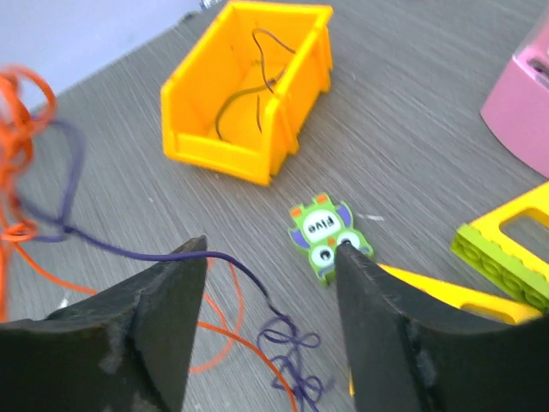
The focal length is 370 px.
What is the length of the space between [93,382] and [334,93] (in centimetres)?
38.8

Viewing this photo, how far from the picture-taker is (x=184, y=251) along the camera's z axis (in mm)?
127

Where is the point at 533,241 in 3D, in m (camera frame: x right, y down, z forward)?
(0.197, 0.027, 0.278)

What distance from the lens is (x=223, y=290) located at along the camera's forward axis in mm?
316

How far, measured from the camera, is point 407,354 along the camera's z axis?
0.067 m

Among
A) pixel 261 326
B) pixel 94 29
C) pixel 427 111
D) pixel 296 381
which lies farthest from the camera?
pixel 94 29

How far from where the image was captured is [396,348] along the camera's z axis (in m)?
0.073

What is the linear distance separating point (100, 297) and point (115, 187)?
34.7 centimetres

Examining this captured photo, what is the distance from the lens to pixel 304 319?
28.8 cm

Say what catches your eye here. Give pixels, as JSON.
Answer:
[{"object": "purple cable", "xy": [289, 333]}]

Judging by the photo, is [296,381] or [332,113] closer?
[296,381]

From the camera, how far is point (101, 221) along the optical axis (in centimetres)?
38.6

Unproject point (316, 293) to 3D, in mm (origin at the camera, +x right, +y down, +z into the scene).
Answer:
(34, 70, 297)

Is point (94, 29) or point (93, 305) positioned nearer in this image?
point (93, 305)

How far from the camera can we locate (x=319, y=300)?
0.963ft

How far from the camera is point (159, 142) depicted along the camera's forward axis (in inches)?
16.80

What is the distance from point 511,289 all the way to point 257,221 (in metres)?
0.207

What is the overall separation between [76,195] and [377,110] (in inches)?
13.34
